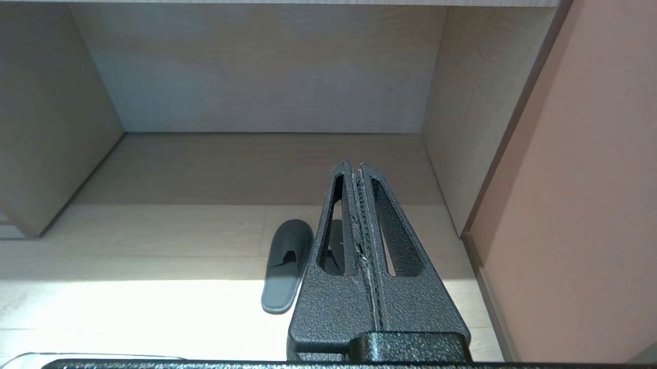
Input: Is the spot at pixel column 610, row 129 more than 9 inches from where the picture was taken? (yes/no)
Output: Yes
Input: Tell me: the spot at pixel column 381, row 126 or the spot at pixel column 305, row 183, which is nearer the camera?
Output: The spot at pixel column 305, row 183
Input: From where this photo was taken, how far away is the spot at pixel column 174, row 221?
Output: Around 38.2 inches
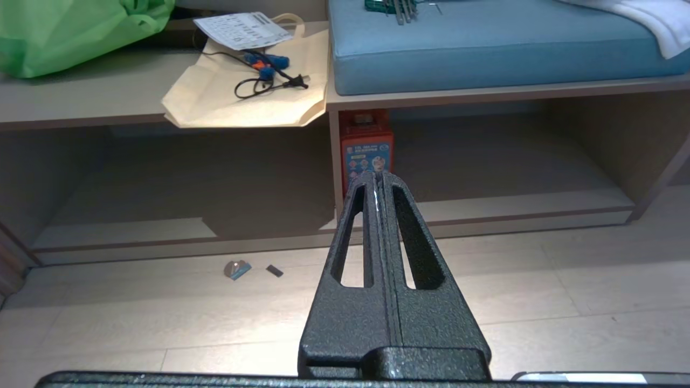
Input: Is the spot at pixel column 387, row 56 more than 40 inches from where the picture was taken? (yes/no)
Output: No
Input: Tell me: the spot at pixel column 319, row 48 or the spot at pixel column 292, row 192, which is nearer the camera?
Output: The spot at pixel column 319, row 48
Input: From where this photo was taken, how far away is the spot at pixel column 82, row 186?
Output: Around 40.4 inches
